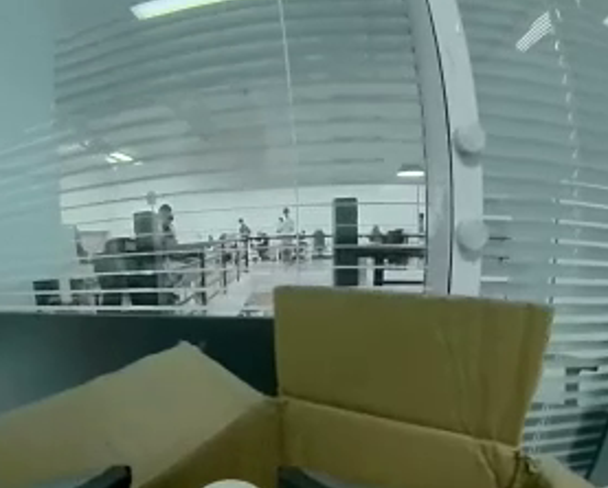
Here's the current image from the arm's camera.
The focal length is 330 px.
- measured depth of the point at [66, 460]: 12 centimeters.
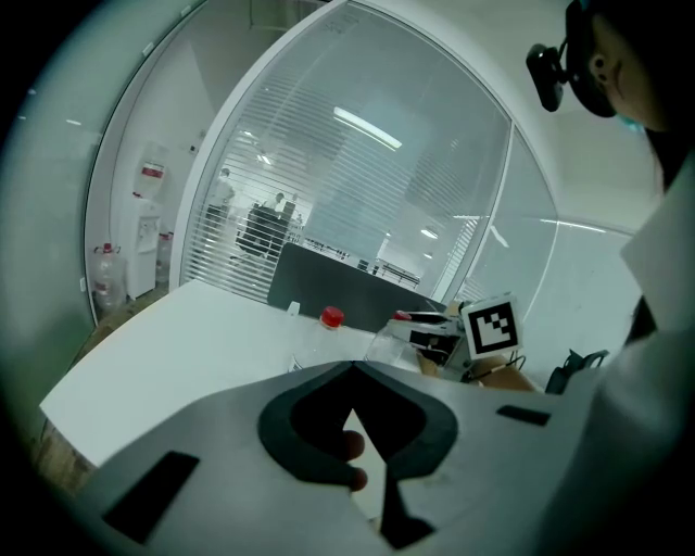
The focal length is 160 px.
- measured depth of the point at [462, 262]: 80 centimeters.
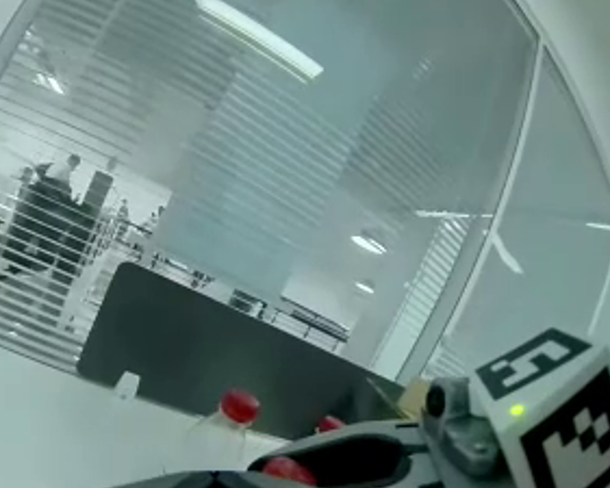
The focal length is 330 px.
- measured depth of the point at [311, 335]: 79 centimeters.
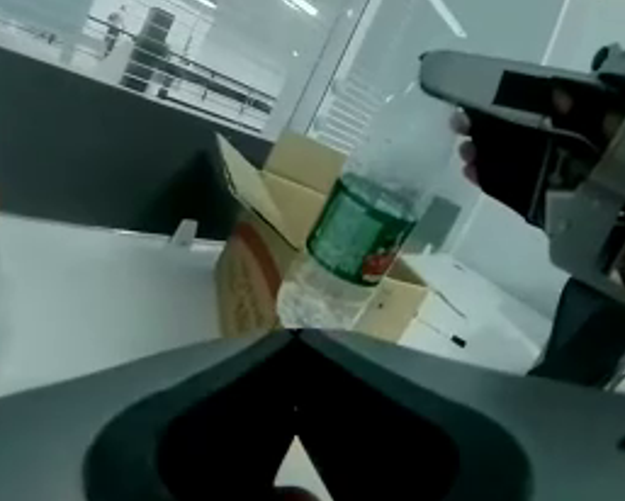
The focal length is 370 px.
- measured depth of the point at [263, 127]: 76 centimeters.
